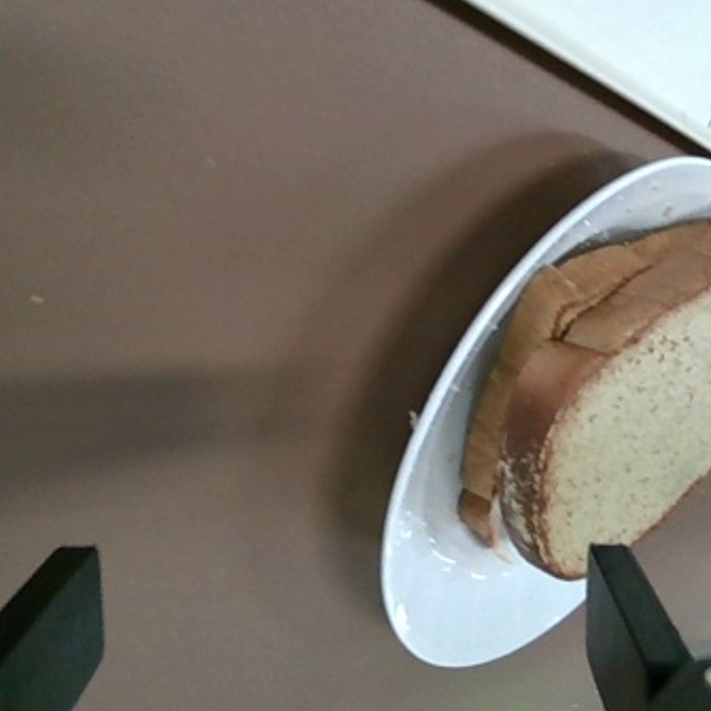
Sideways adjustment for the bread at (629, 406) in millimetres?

right by 90

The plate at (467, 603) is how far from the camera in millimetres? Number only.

346

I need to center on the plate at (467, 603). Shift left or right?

right

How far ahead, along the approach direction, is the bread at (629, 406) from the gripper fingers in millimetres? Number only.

118

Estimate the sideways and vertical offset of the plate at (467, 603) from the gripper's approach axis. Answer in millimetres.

right by 40; down by 102

